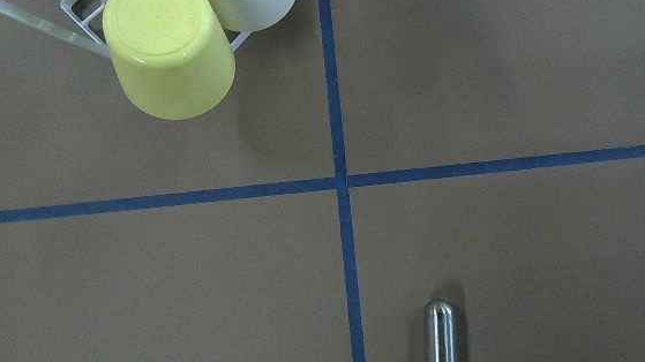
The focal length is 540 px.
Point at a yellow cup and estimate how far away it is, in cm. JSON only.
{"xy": [166, 40], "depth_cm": 29.0}
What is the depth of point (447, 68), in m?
0.44
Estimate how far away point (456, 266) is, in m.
0.43
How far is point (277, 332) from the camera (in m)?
0.42
